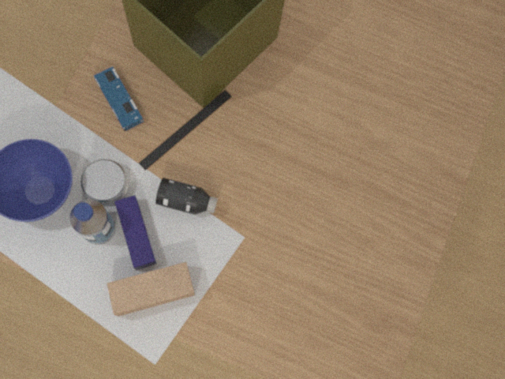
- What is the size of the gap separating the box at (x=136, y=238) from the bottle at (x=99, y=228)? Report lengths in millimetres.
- 13 mm
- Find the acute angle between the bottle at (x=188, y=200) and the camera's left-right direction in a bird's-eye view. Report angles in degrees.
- 15 degrees
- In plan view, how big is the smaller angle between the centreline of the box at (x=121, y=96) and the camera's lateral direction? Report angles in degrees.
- 59 degrees
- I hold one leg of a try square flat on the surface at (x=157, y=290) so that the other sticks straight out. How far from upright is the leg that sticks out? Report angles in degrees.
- 0 degrees
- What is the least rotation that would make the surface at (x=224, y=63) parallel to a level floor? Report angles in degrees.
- 90 degrees
